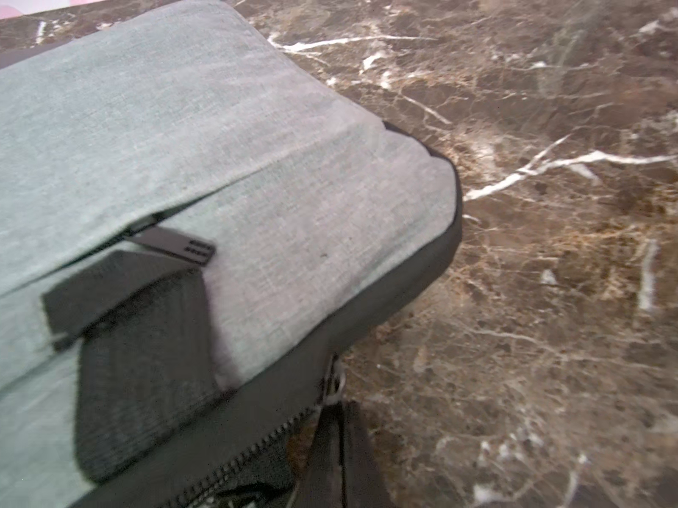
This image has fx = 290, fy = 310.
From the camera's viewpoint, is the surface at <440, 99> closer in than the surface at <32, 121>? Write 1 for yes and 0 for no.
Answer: 0
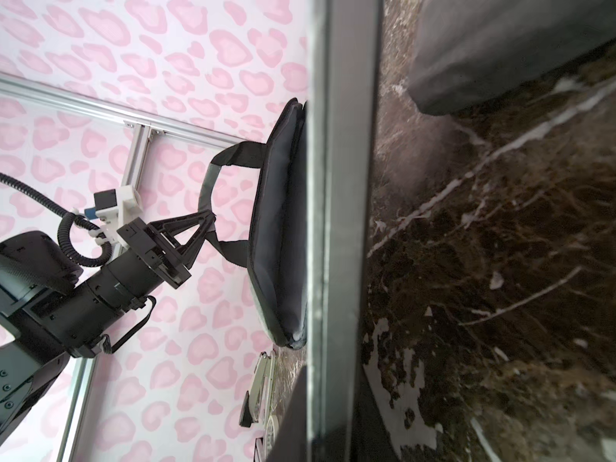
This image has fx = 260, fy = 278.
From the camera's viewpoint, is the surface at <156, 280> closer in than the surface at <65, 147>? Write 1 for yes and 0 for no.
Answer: 1
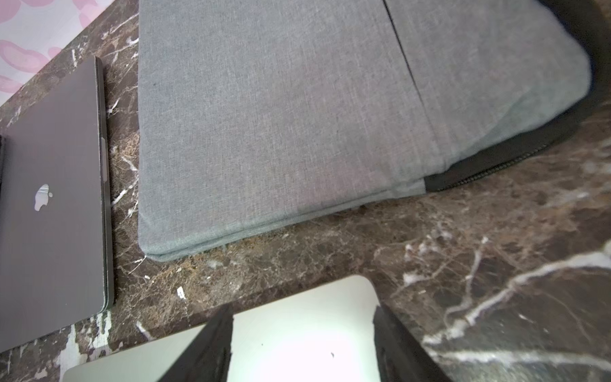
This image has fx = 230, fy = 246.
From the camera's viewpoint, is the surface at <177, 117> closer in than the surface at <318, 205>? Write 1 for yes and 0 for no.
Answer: 0
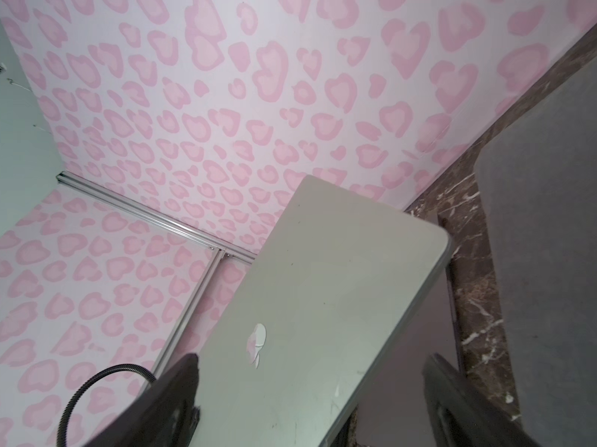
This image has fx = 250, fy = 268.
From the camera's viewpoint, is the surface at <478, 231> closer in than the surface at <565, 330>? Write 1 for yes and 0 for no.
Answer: 0
